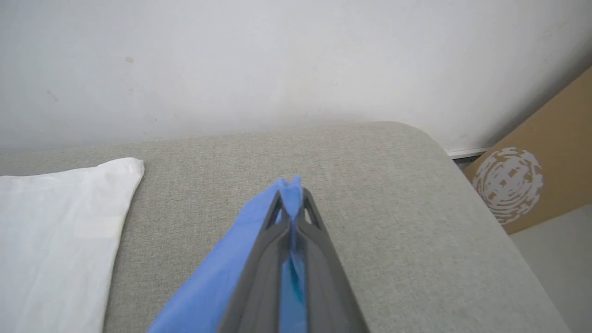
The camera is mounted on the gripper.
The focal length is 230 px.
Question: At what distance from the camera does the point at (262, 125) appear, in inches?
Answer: 18 in

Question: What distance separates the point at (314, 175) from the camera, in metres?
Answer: 0.29 m

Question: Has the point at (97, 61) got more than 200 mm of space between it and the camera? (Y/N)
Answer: Y

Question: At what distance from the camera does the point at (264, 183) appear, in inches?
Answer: 11 in

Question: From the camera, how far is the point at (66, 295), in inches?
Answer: 7 in

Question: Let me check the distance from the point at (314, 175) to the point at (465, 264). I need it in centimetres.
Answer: 19 cm

